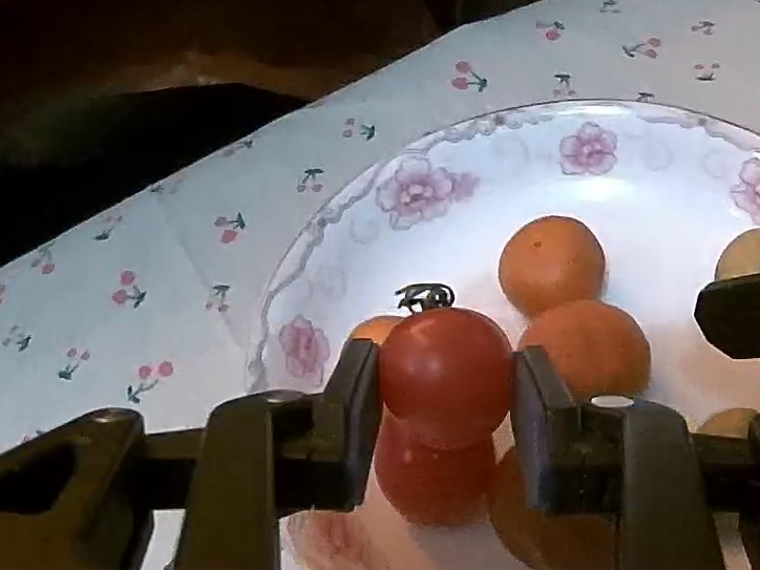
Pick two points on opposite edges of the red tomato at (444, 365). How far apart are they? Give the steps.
Actual size ≈ 2.7 cm
Endpoints: (442, 308), (448, 447)
Apparent size = √((448 - 442)² + (447 - 308)²) = 139 px
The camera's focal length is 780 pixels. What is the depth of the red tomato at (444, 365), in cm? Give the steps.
Depth = focal length · actual size / apparent size = 780 · 2.7 / 139 = 15.2 cm
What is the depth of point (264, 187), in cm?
29.9
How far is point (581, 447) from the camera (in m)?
0.104
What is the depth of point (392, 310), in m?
0.239
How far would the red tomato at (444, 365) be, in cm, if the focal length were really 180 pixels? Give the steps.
Depth = focal length · actual size / apparent size = 180 · 2.7 / 139 = 3.5 cm
